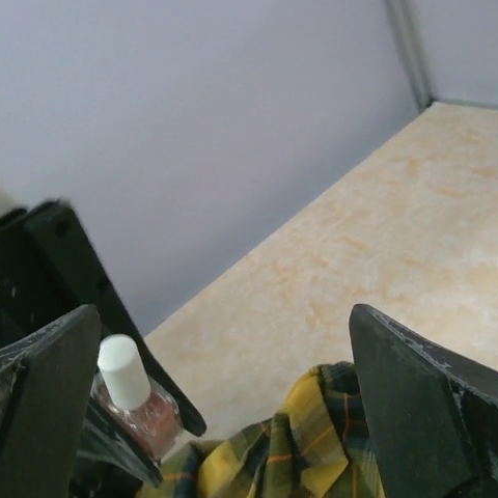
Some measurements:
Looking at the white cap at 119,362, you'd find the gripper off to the right in this shot.
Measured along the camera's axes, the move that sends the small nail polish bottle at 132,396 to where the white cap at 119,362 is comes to 2 mm left, 17 mm up and 13 mm back.
